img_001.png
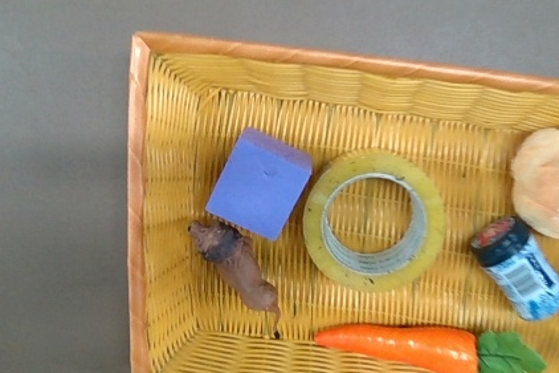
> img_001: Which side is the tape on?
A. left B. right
B
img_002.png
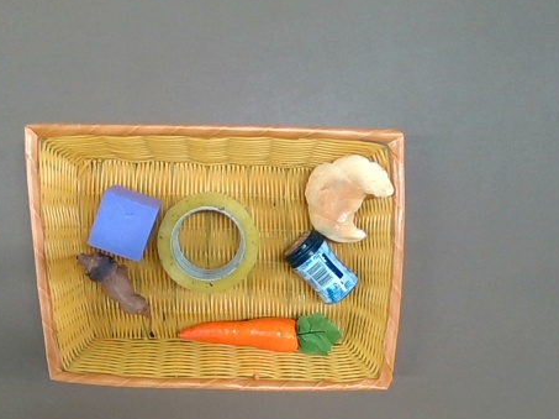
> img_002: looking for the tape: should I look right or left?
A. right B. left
B
